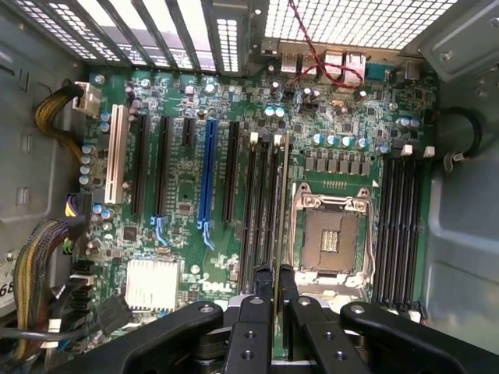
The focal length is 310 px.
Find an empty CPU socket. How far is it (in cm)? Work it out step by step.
Location: (327, 234)
Endpoints: (327, 271), (332, 211)
Apparent size = √((332 - 327)² + (271 - 211)²) = 60 px
Real size ≈ 5.6 cm
Depth = focal length · real size / apparent size = 310 · 5.6 / 60 = 28.9 cm
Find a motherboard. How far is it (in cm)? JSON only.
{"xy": [187, 187], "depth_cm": 27.9}
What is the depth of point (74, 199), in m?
0.248
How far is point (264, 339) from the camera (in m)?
0.084
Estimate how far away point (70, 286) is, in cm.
25.2
